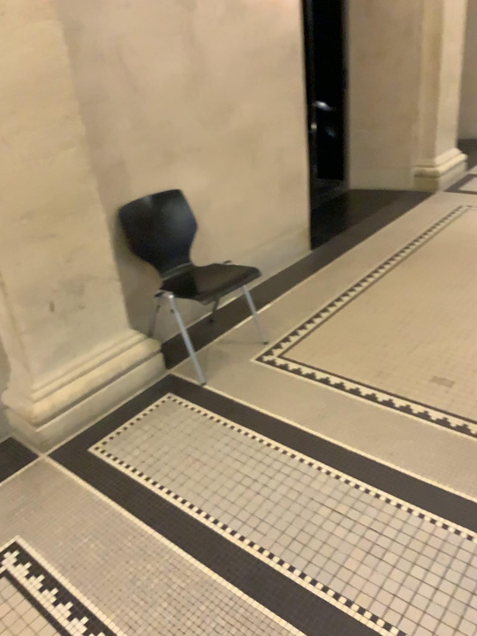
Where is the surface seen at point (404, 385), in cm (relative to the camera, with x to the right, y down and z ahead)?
(75, 31, 242)

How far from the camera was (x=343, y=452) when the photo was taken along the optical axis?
6.88ft

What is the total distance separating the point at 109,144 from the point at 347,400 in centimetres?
161

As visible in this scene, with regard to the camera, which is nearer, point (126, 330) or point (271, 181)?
point (126, 330)

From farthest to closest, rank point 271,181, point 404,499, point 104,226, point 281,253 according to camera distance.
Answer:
point 281,253 → point 271,181 → point 104,226 → point 404,499

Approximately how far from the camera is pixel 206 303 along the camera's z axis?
8.16 feet

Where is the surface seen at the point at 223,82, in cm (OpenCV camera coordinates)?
(-9, -130, 295)

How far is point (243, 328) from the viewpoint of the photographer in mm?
3061

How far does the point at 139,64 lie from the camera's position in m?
2.50

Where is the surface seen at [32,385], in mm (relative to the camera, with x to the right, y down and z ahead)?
(-868, 289, 2227)

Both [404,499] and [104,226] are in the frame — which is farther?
[104,226]

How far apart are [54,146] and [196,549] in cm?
158

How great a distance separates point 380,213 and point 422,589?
360 cm

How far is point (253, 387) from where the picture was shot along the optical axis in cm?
254

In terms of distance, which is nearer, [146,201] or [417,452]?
[417,452]

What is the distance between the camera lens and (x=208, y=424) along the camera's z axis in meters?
2.33

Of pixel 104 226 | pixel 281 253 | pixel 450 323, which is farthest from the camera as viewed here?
pixel 281 253

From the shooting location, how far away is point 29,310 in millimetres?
2154

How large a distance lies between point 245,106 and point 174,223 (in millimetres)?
902

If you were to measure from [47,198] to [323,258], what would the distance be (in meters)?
2.23

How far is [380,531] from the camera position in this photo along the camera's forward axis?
1.74 meters

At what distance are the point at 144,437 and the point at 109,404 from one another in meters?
0.29

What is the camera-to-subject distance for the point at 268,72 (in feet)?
10.6
